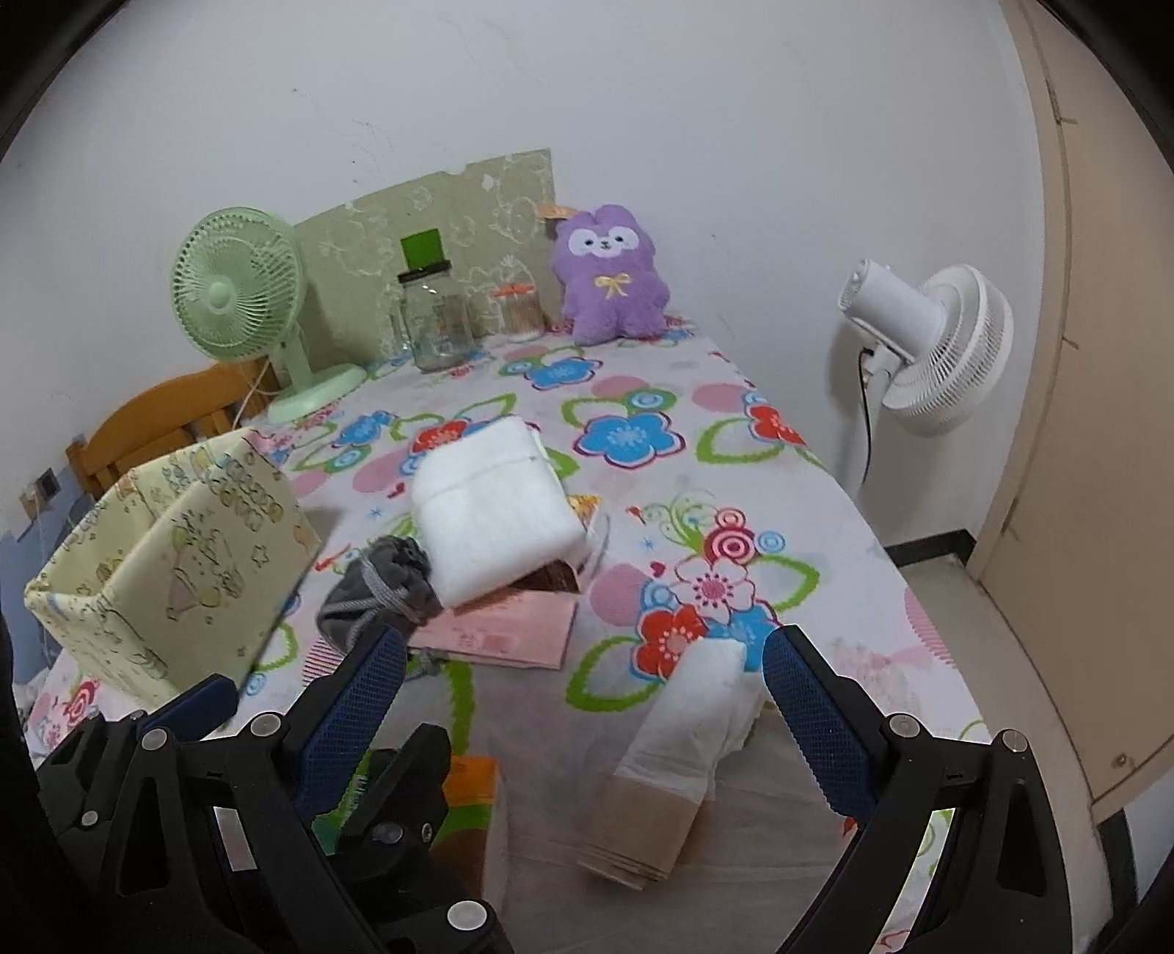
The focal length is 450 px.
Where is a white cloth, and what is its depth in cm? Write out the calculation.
Location: (491, 511)
Edges: (418, 540), (557, 478)
Apparent size = sqrt((557 - 418)^2 + (540 - 478)^2) = 152 px
True size ≈ 7.2 cm
Depth = focal length * true size / apparent size = 450 * 7.2 / 152 = 21.3 cm
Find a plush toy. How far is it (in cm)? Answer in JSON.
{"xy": [617, 293], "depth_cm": 50.6}
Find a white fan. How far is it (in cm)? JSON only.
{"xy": [943, 336], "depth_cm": 44.5}
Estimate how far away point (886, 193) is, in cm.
50.5
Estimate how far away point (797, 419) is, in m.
0.765
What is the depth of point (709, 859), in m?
0.107
